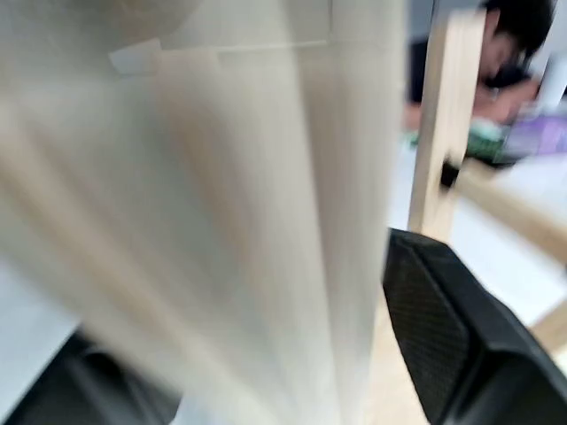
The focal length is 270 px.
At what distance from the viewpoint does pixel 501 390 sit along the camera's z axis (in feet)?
0.163

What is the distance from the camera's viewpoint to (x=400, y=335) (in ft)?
0.242

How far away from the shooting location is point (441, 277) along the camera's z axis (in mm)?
58

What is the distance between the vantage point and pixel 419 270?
0.062 m

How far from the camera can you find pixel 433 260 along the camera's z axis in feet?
0.205
